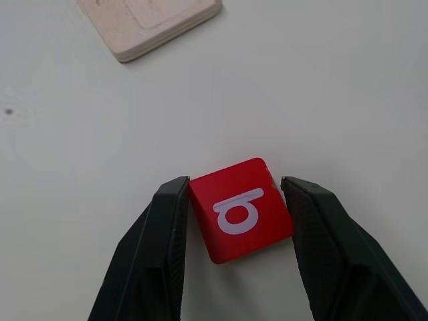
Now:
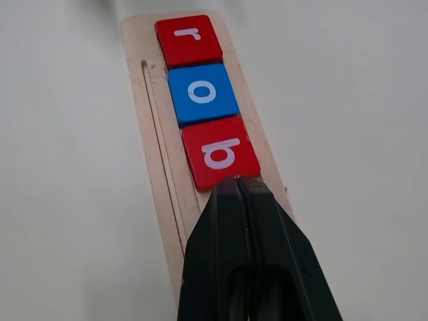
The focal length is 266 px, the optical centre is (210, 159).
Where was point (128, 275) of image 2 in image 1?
[51, 55]
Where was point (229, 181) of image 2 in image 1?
on the gripper
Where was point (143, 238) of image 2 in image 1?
[58, 30]
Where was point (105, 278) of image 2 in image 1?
[33, 62]
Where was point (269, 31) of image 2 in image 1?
out of view
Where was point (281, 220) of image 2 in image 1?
on the gripper
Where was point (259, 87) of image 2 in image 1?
out of view
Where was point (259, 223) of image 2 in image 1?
on the gripper
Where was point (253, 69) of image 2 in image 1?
out of view
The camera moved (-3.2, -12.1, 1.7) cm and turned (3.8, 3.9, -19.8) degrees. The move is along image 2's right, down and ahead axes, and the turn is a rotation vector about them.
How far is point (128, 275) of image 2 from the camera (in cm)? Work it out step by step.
In image 1: (51, 55)
Lens distortion: small
With the camera's turn undone = (51, 55) rotated by (-3.8, -3.9, 19.8) degrees = (74, 20)
Disparity in y = 20 - 275 = -255 px
Pixels from centre = 20 - 159 = -139 px
Depth = (focal length * move down - pixels from centre * move ahead) / disparity = (266 * (-12.1) - (-139) * 1.7) / (-255) = (-3218.6 - (-236.3)) / (-255) = -2982.3 / (-255) = 11.7 cm
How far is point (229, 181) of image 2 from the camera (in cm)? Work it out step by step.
In image 1: it moves with the camera, so can't triangulate
Depth ~ 9.1 cm
